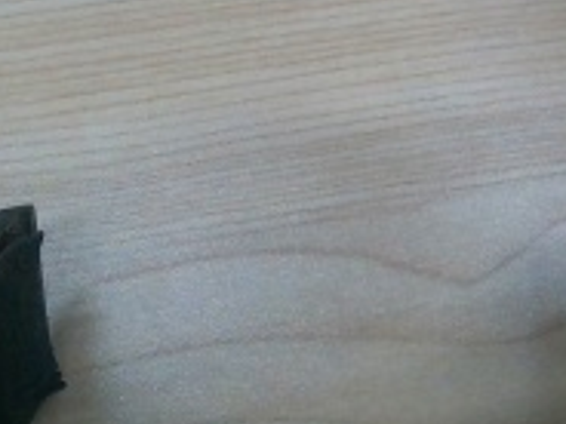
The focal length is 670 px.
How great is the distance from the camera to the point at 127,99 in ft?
0.387

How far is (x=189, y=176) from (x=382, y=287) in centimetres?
3.6

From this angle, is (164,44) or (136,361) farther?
(164,44)

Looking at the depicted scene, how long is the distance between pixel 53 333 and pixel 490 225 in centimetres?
7.0

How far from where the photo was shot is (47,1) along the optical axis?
0.420 feet

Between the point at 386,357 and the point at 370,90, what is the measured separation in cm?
4.9

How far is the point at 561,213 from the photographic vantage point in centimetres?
11.0

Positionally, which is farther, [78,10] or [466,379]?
[78,10]

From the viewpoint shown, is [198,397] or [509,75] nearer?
[198,397]

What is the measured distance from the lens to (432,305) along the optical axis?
0.102 metres

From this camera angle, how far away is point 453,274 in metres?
0.104

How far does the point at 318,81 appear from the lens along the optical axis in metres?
0.121

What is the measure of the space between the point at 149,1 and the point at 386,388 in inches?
3.32

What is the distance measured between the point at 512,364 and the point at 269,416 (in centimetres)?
3.6

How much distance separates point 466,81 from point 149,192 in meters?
0.060

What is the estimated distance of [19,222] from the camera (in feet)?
0.270

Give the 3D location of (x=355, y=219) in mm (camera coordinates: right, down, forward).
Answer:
(12, 1, 108)

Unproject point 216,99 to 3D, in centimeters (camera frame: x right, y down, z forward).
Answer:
(-1.2, -2.0, 11.9)

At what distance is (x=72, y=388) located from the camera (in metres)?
0.094

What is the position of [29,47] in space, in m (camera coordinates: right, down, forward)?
(-0.047, -0.031, 0.123)

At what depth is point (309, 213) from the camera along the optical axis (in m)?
0.108
